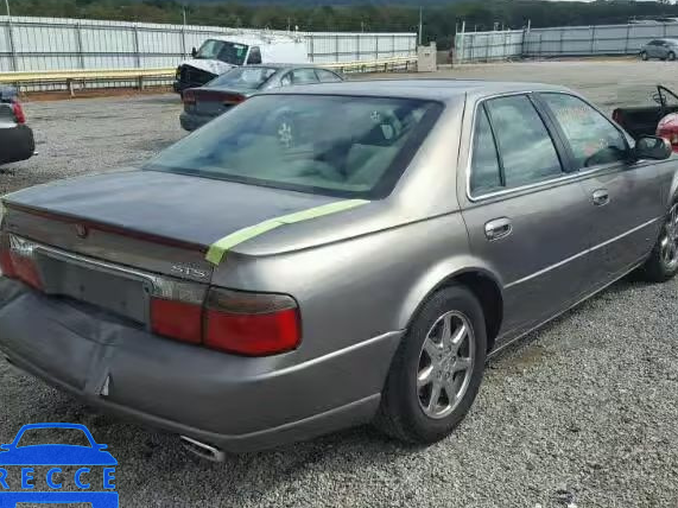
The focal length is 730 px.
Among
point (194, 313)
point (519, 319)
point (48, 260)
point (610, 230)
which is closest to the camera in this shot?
point (194, 313)

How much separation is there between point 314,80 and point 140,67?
19.3 meters

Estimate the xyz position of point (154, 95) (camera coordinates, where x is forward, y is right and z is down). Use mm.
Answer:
(26506, -6682, -5759)

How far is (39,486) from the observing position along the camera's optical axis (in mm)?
2882

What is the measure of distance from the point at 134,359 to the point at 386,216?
3.49 ft

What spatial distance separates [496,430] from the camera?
3.28 metres

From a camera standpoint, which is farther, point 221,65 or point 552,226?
point 221,65

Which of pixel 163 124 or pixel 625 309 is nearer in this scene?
pixel 625 309

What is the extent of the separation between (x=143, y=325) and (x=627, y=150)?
329 cm

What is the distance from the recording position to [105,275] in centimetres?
271

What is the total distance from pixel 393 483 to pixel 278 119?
1853mm

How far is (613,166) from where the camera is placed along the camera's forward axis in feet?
14.2

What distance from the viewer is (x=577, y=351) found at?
4.13 meters

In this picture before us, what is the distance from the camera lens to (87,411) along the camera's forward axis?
342 centimetres

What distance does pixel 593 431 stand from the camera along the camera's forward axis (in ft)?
10.7

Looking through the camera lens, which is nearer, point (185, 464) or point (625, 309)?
point (185, 464)

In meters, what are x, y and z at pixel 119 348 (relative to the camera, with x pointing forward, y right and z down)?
(2.60, -0.78, 0.33)

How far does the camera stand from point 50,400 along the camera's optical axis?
3519 mm

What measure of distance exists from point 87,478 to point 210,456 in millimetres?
709

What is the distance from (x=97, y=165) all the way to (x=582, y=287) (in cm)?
815

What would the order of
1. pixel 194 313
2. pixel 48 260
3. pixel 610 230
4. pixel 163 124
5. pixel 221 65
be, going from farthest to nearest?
pixel 221 65 → pixel 163 124 → pixel 610 230 → pixel 48 260 → pixel 194 313

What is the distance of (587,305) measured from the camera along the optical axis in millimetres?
4896

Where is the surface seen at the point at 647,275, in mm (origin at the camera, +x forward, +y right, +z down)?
(5289, 2256, 160)
